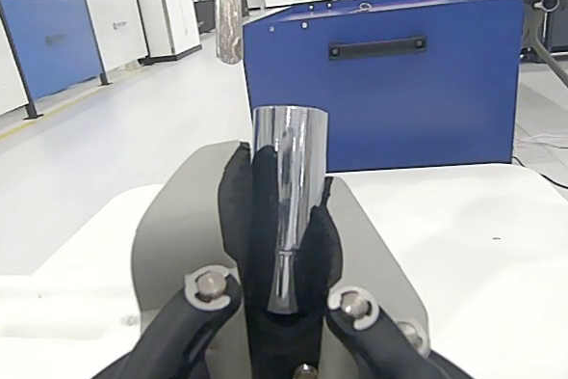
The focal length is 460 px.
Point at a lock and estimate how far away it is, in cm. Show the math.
Pixel: (290, 156)
Endpoints: (290, 105), (290, 311)
Size in pixels = 311 − 105 = 206 px
Actual size ≈ 4.9 cm
Distance = focal length × actual size ÷ size in pixels = 460 × 4.9 ÷ 206 = 10.9 cm
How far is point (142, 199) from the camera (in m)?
0.670
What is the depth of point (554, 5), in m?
2.130
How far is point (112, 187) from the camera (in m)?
2.424
